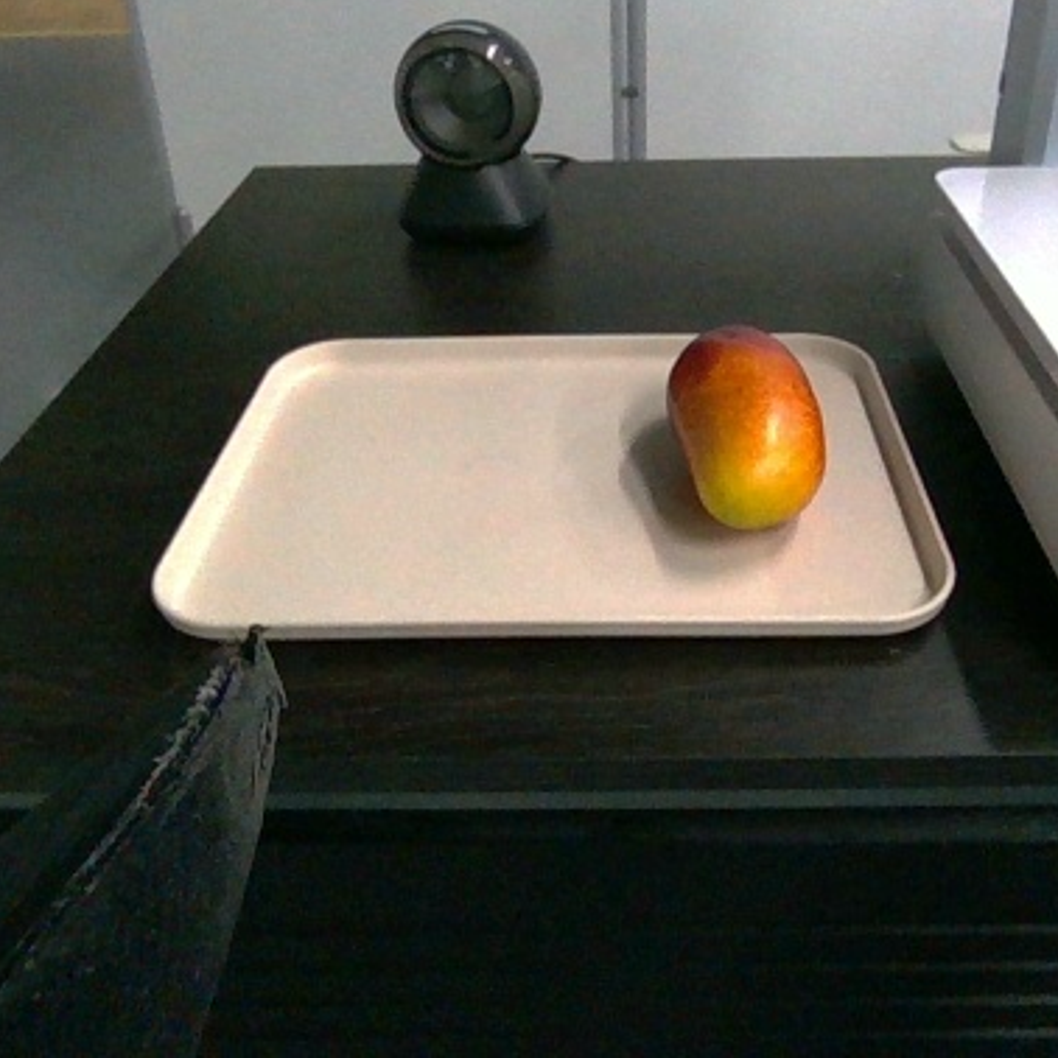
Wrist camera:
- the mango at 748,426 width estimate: 61 mm
